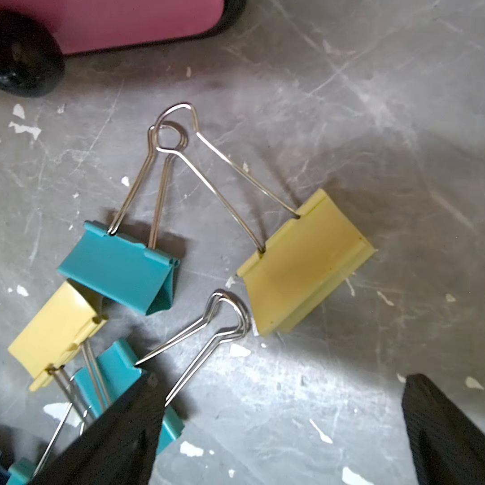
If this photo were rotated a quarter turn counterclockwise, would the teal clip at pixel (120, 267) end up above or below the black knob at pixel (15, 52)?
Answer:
above
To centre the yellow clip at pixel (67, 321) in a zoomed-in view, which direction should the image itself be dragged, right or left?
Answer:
right
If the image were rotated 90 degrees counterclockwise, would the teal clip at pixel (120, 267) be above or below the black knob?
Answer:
above
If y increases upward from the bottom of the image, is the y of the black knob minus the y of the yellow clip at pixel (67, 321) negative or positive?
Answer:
positive
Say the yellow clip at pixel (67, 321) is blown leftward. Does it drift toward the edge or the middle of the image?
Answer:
the edge
